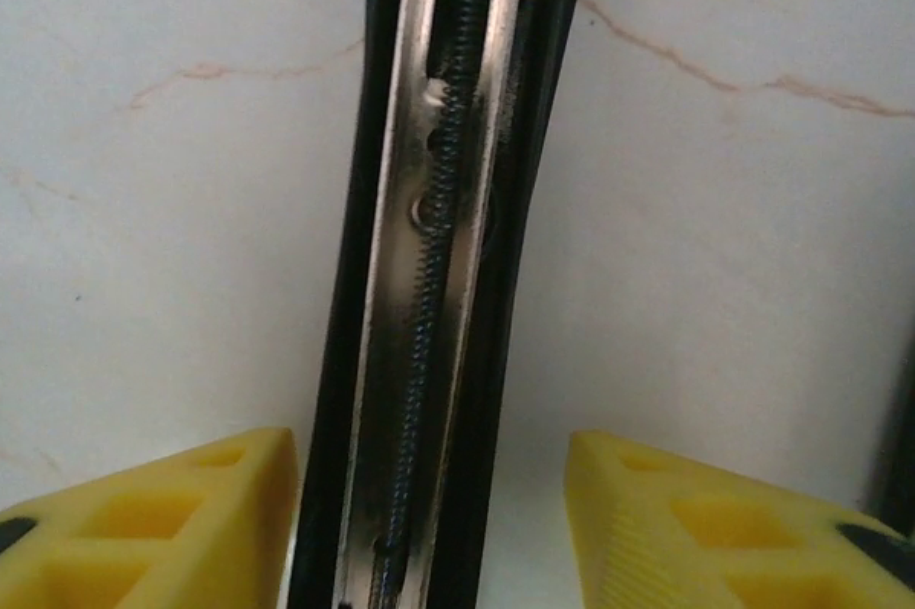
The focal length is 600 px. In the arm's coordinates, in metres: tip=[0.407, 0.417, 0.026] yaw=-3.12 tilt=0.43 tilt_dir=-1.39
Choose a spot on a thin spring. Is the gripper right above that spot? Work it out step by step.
Thin spring: at (440, 203)
Spot straight below the gripper: (431, 457)
Error right in the image ≈ 0.003 m
Error up in the image ≈ 0.039 m
Image right, in the arm's axes = (cos(yaw), sin(yaw)) = (cos(-3.12), sin(-3.12)) = (-1.000, -0.022)
Image up, in the arm's axes = (-sin(yaw), cos(yaw)) = (0.022, -1.000)
Move = error right · image right + error up · image up = 0.003 · (-1.000, -0.022) + 0.039 · (0.022, -1.000) = (-0.002, -0.039) m
New position = tip + move = (0.407, 0.417) + (-0.002, -0.039) = (0.405, 0.378) m
Length of the move = √((-0.002)² + (-0.039)²) = 0.039 m
Lined up (within 0.02 m)? 0.039 ≥ 0.02, so no
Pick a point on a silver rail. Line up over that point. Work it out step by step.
Silver rail: at (397, 260)
Spot straight below the gripper: (431, 457)
Error right in the image ≈ -0.003 m
Error up in the image ≈ 0.031 m
Image right, in the arm's axes = (cos(yaw), sin(yaw)) = (cos(-3.12), sin(-3.12)) = (-1.000, -0.022)
Image up, in the arm's axes = (-sin(yaw), cos(yaw)) = (0.022, -1.000)
Move = error right · image right + error up · image up = -0.003 · (-1.000, -0.022) + 0.031 · (0.022, -1.000) = (0.004, -0.031) m
New position = tip + move = (0.407, 0.417) + (0.004, -0.031) = (0.411, 0.386) m
Length of the move = √(0.004² + (-0.031)²) = 0.031 m
Lined up already (within 0.02 m)? 0.031 ≥ 0.02, so no
